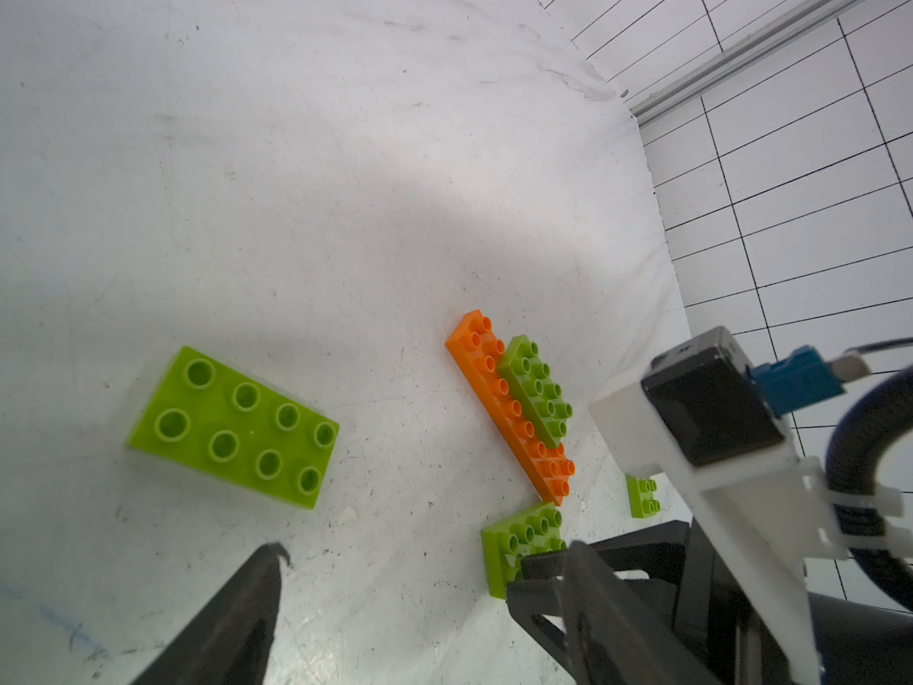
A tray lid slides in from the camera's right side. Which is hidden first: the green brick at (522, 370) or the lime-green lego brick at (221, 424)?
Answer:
The green brick.
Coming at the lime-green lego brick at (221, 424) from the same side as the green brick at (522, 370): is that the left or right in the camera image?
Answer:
Right.
